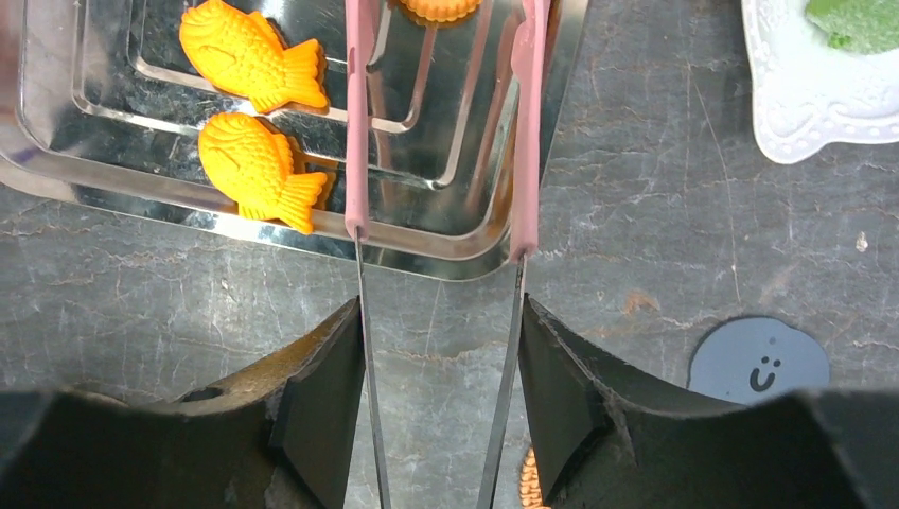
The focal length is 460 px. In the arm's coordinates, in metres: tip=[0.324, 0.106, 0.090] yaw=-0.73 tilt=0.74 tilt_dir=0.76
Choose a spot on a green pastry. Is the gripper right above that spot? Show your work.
Green pastry: pixel (860, 21)
Spot straight below the gripper: (433, 268)
Gap right in the image ~ 0.182 m
Gap up in the image ~ 0.110 m
Image right, in the arm's axes = (cos(yaw), sin(yaw)) = (cos(-0.73), sin(-0.73)) = (0.745, -0.667)
Image up, in the arm's axes = (-sin(yaw), cos(yaw)) = (0.667, 0.745)
Move = gap right * image right + gap up * image up = 0.182 * (0.745, -0.667) + 0.110 * (0.667, 0.745) = (0.209, -0.039) m
Goal = tip + move = (0.324, 0.106) + (0.209, -0.039) = (0.533, 0.067) m
Distance to move = sqrt(0.209**2 + (-0.039)**2) = 0.213 m
Lined up (within 0.02 m)? 0.213 >= 0.02, so no
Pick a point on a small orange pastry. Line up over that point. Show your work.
Small orange pastry: pixel (235, 52)
Spot straight below the gripper: (433, 268)
Gap right in the image ~ -0.083 m
Gap up in the image ~ 0.095 m
Image right, in the arm's axes = (cos(yaw), sin(yaw)) = (cos(-0.73), sin(-0.73)) = (0.745, -0.667)
Image up, in the arm's axes = (-sin(yaw), cos(yaw)) = (0.667, 0.745)
Move = gap right * image right + gap up * image up = -0.083 * (0.745, -0.667) + 0.095 * (0.667, 0.745) = (0.002, 0.126) m
Goal = tip + move = (0.324, 0.106) + (0.002, 0.126) = (0.326, 0.232) m
Distance to move = sqrt(0.002**2 + 0.126**2) = 0.126 m
Lined up before moving (within 0.02 m)? 0.126 >= 0.02, so no
